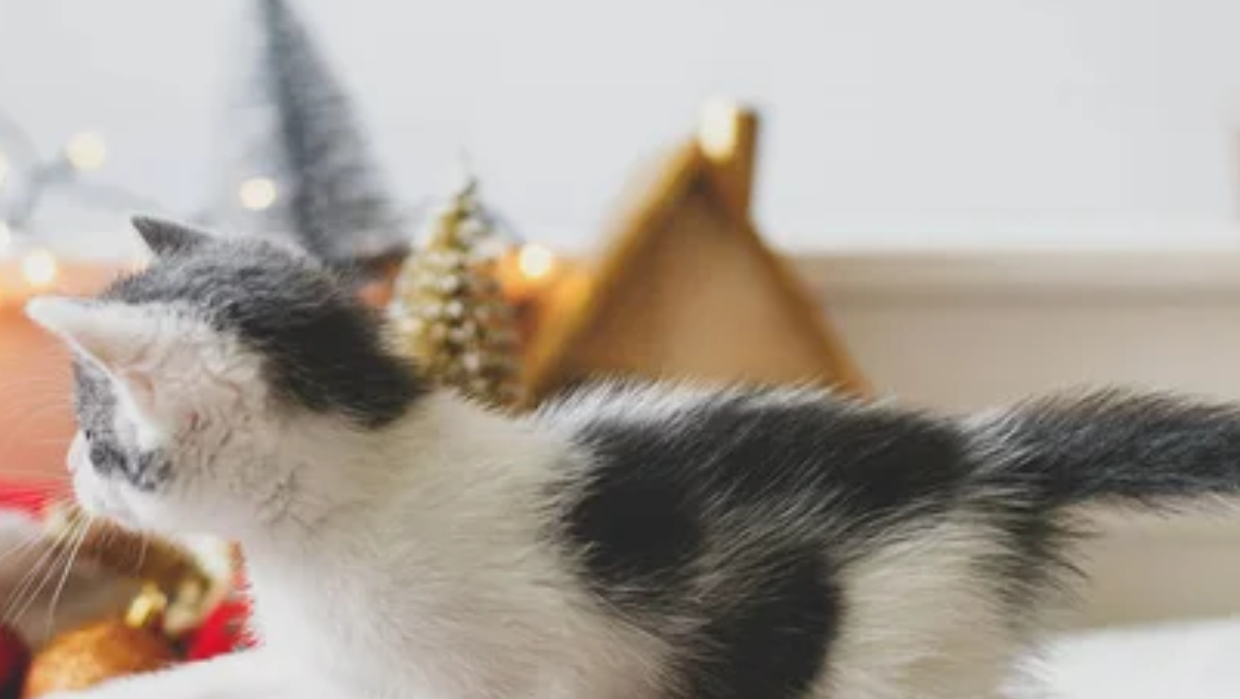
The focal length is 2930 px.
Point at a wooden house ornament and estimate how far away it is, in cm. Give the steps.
Pixel: (691, 286)
Opposite edges: (527, 360), (771, 248)
Apparent size = sqrt((771 - 527)**2 + (360 - 248)**2) = 268 px
Real size ~ 7.8 cm
Distance = focal length * real size / apparent size = 2930 * 7.8 / 268 = 85.3 cm
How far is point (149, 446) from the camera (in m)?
0.581
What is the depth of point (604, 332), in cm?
84.4
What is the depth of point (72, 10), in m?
0.946
